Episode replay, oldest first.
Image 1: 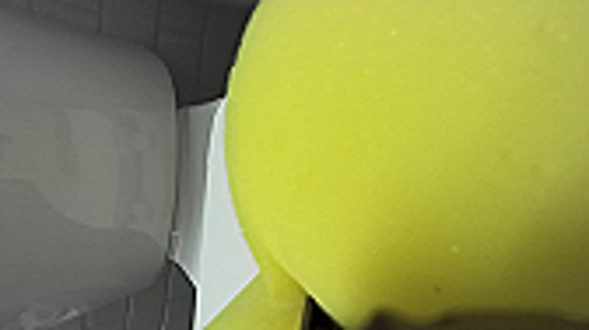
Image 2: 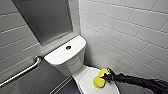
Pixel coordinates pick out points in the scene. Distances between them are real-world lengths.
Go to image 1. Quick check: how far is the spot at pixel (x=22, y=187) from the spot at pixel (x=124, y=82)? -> 5.9 inches
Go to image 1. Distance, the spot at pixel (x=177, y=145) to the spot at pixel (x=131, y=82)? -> 3.6 inches
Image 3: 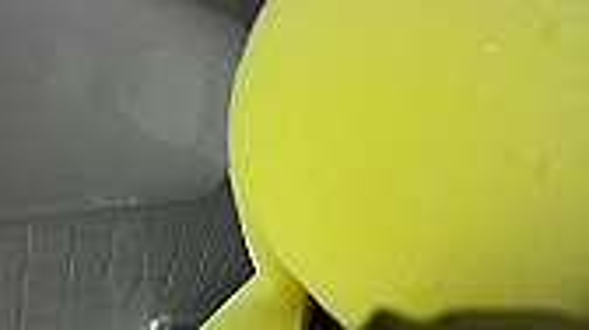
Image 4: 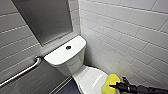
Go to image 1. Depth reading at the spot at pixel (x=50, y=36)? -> 12.8 inches
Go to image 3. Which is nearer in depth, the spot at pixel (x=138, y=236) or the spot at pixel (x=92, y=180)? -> the spot at pixel (x=92, y=180)
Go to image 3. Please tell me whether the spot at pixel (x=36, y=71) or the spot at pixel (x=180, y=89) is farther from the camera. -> the spot at pixel (x=180, y=89)
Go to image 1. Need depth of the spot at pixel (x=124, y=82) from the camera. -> 14.0 inches
